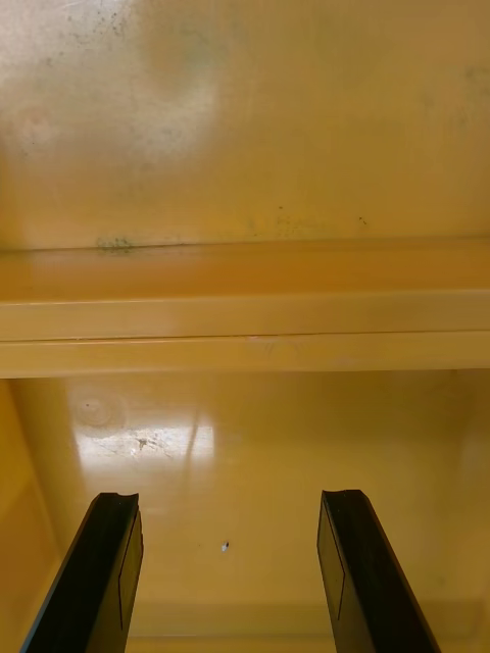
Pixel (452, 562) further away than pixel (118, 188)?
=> yes
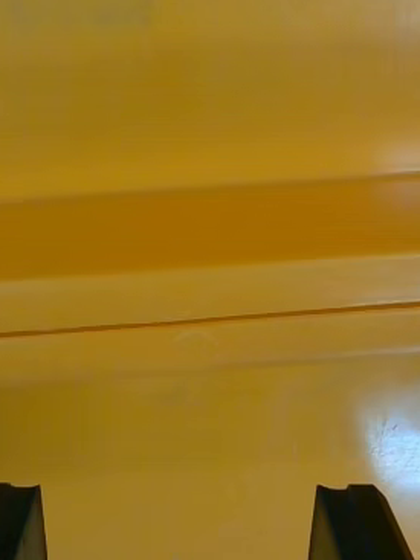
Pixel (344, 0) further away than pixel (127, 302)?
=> yes
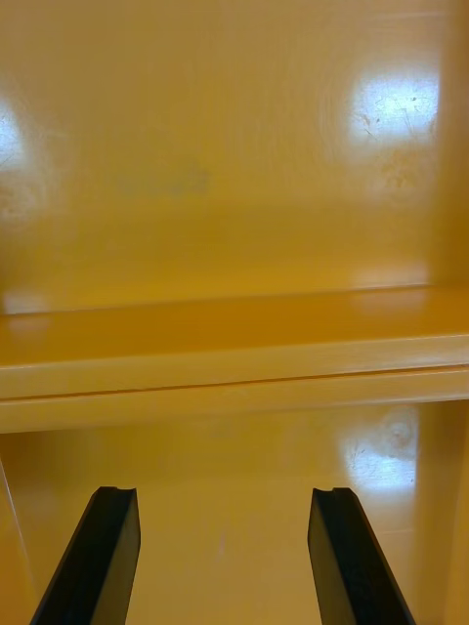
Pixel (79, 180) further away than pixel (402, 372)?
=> yes
